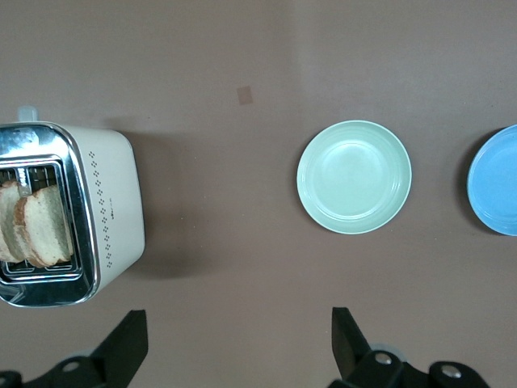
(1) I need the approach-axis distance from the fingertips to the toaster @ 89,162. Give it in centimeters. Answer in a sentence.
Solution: Along the gripper's pointing direction, the toaster @ 89,162 lies ahead of the fingertips by 26.7 centimeters.
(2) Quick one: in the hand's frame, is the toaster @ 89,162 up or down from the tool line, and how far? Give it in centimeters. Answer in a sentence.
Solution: The up/down move of the end effector in its own frame that lines it up with the toaster @ 89,162 is 8.7 centimeters up.
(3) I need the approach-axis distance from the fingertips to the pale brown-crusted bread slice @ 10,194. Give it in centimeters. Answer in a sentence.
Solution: Along the gripper's pointing direction, the pale brown-crusted bread slice @ 10,194 lies ahead of the fingertips by 23.1 centimeters.
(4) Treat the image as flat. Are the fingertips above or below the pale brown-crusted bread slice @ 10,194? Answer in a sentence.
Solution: In the image, the fingertips are below the pale brown-crusted bread slice @ 10,194.
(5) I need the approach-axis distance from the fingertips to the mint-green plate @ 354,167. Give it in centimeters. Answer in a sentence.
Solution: Along the gripper's pointing direction, the mint-green plate @ 354,167 lies ahead of the fingertips by 40.6 centimeters.
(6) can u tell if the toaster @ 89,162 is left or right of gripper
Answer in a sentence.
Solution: To reach the toaster @ 89,162, the hand has to go left.
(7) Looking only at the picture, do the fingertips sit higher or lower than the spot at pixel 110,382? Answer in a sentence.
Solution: The fingertips are higher in the picture.
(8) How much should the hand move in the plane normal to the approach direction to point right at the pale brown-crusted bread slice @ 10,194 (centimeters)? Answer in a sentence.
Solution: The sideways and vertical offset from the gripper's axis to the pale brown-crusted bread slice @ 10,194 is 30.6 centimeters left and 4.6 centimeters up.
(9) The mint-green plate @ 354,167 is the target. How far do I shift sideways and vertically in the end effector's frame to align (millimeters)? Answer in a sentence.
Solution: The in-plane displacement from the gripper axis to the mint-green plate @ 354,167 amounts to 176 millimeters right and 80 millimeters up.
